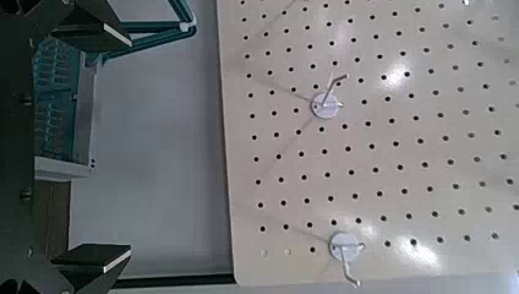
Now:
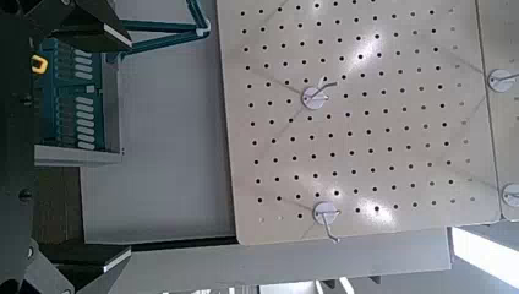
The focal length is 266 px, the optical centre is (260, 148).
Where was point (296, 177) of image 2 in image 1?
[307, 200]
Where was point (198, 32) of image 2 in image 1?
[183, 27]
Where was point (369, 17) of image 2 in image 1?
[387, 13]
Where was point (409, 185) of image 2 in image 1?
[456, 211]
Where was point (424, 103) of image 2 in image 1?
[466, 107]
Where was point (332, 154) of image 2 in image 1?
[350, 172]
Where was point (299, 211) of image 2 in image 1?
[311, 243]
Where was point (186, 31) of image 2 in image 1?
[170, 28]
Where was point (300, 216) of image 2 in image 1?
[313, 249]
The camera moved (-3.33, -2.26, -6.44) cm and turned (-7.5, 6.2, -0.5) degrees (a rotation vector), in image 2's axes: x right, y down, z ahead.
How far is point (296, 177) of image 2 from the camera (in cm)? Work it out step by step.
In image 1: (307, 200)
Lens distortion: small
Without the rotation = (307, 200) rotated by (7.5, -6.2, 0.5) degrees = (277, 164)
Parallax in x = 277 - 296 = -19 px
Pixels from centre = 277 - 260 = 17 px
Depth = (focal length * move right - pixels from centre * move ahead) / parallax = (266 * (-3.33) - 17 * (-6.44)) / (-19) = (-885.78 - (-109.48)) / (-19) = -776.3 / (-19) = 40.9 cm
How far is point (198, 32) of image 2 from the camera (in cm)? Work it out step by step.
In image 1: (183, 27)
Lens distortion: small
Without the rotation = (183, 27) rotated by (7.5, -6.2, 0.5) degrees = (145, -25)
Parallax in y = -25 - 32 = -57 px
Pixels from centre = -25 - 148 = -173 px
Depth = (focal length * move down - pixels from centre * move ahead) / parallax = (266 * (-2.26) - (-173) * (-6.44)) / (-57) = (-601.16 - 1114.12) / (-57) = -1715.28 / (-57) = 30.1 cm
